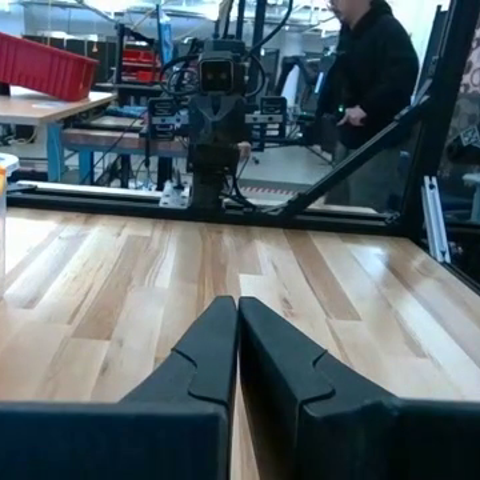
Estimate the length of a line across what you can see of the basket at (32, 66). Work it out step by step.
True size ≈ 19.5 cm
Edge pixels: (33, 88), (45, 45)
Size in pixels = √((45 - 33)² + (88 - 45)²) = 45 px
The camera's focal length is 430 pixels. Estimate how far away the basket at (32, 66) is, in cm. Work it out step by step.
Distance from the camera = focal length · true size / size in pixels = 430 · 19.5 / 45 = 186.3 cm
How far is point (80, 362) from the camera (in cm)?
37.5
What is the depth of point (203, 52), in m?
0.583
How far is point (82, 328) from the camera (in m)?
0.424
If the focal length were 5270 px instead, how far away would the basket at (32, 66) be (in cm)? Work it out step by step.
Distance from the camera = focal length · true size / size in pixels = 5270 · 19.5 / 45 = 2283.7 cm
